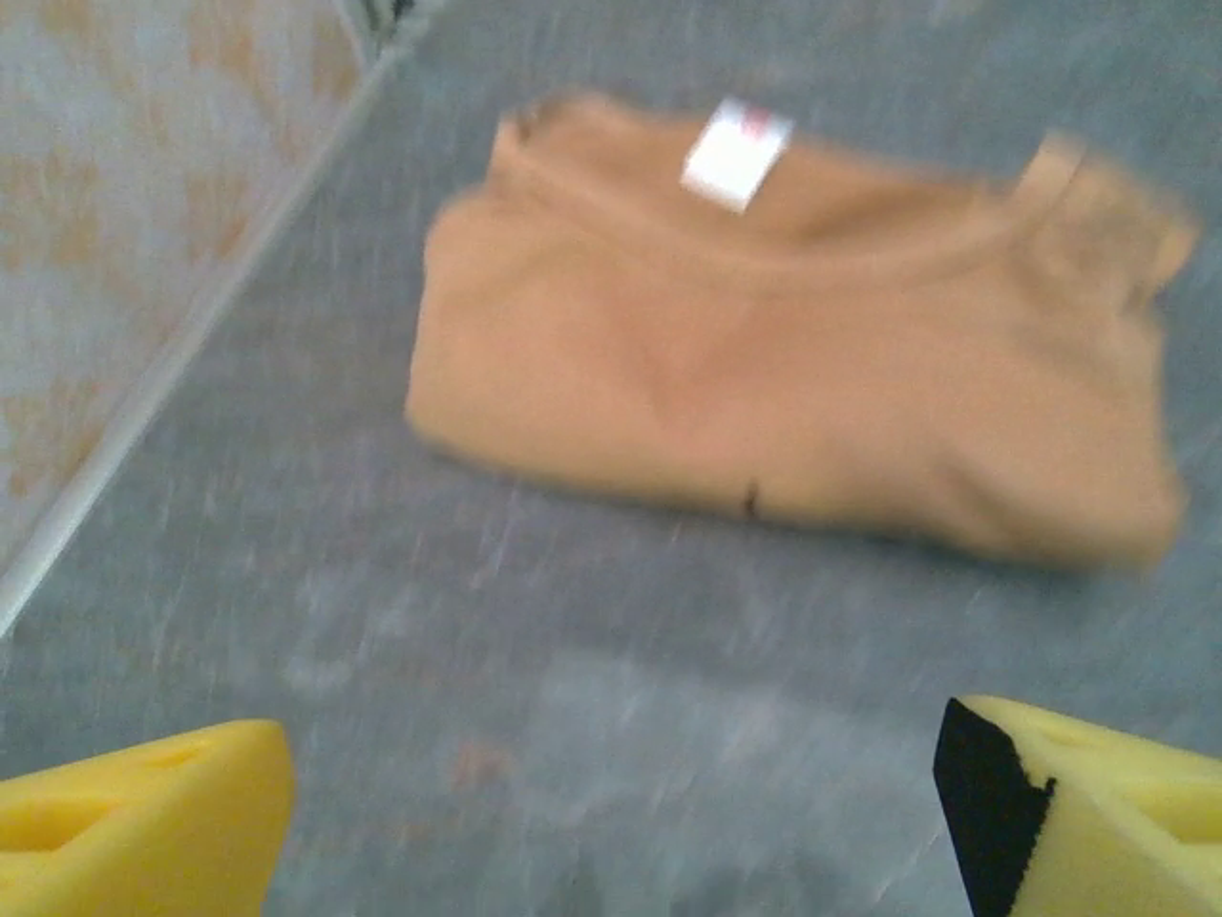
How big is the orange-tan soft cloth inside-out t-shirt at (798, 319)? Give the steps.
Real size ≈ 21.6 cm
Endpoints: (426, 274), (1160, 363)
Size in pixels = √((1160 - 426)² + (363 - 274)²) = 739 px
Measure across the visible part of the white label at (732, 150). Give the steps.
Real size ≈ 2.5 cm
Endpoints: (702, 132), (766, 171)
Size in pixels = √((766 - 702)² + (171 - 132)²) = 75 px
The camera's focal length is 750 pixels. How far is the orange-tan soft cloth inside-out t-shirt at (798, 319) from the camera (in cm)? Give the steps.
Distance from the camera = focal length × real size / size in pixels = 750 × 21.6 / 739 = 21.9 cm
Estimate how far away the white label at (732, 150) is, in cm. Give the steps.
Distance from the camera = focal length × real size / size in pixels = 750 × 2.5 / 75 = 25.0 cm
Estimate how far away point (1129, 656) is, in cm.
19.5
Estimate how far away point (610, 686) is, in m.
0.210
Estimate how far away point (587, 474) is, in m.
0.232
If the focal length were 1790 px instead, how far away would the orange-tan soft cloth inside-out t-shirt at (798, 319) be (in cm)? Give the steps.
Distance from the camera = focal length × real size / size in pixels = 1790 × 21.6 / 739 = 52.3 cm
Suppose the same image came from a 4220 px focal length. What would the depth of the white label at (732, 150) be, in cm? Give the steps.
Distance from the camera = focal length × real size / size in pixels = 4220 × 2.5 / 75 = 140.7 cm
